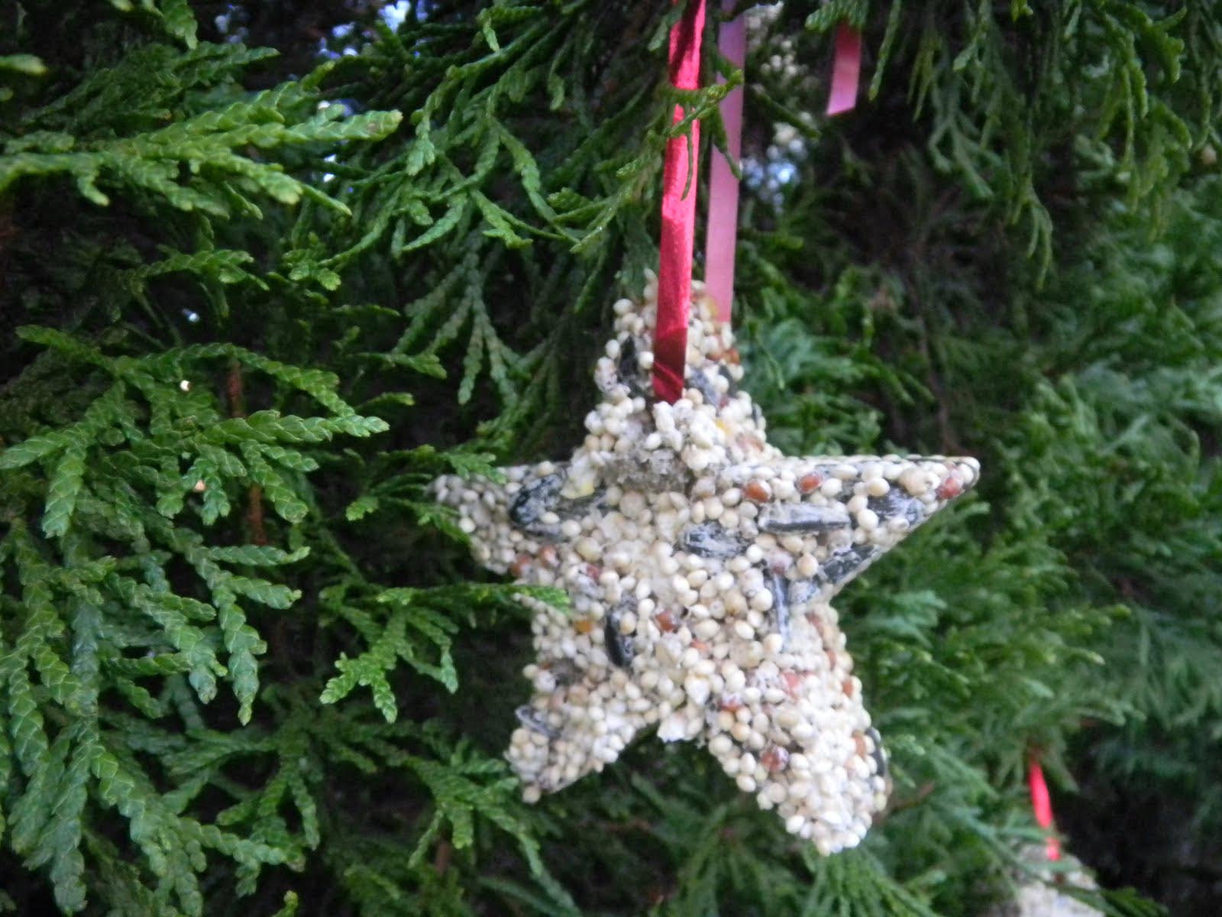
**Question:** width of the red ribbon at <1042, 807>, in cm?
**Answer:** 0.4 cm

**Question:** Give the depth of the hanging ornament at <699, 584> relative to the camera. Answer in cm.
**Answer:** 24.6 cm

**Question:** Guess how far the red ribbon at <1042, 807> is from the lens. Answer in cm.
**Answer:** 34.7 cm

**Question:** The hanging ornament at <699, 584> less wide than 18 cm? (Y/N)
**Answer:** Y

